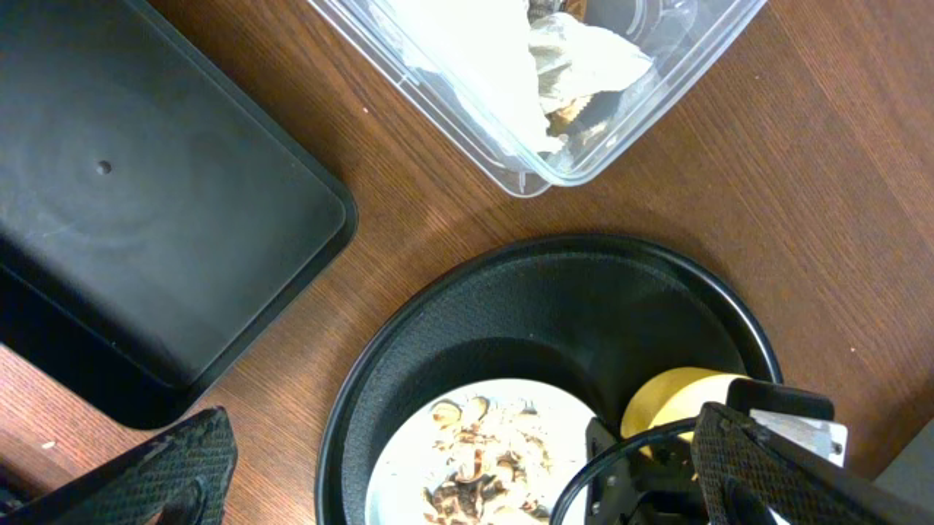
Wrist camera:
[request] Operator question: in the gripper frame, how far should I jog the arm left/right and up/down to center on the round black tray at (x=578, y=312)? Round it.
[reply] right: 8 cm; down: 11 cm
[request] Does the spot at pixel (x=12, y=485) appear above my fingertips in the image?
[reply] no
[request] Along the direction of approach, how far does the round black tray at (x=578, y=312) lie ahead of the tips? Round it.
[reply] around 23 cm
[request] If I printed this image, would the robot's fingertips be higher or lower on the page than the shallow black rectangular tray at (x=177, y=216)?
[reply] lower
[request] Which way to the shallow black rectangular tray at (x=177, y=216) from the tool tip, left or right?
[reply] left
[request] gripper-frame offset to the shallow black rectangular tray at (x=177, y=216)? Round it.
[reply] left: 18 cm; down: 3 cm; forward: 20 cm
